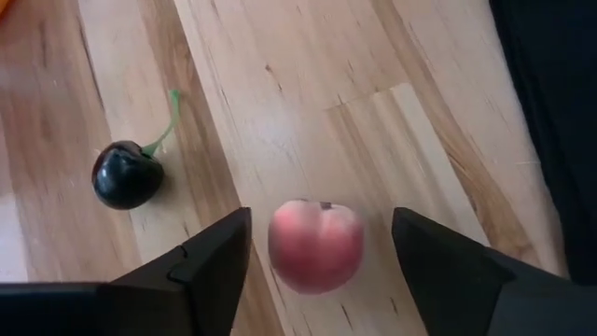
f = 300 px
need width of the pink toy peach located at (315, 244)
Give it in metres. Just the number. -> 0.031
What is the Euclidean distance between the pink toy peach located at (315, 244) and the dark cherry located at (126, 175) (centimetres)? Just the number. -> 7.0
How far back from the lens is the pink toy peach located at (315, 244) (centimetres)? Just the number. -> 9.3
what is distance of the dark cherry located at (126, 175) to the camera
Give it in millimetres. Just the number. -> 106
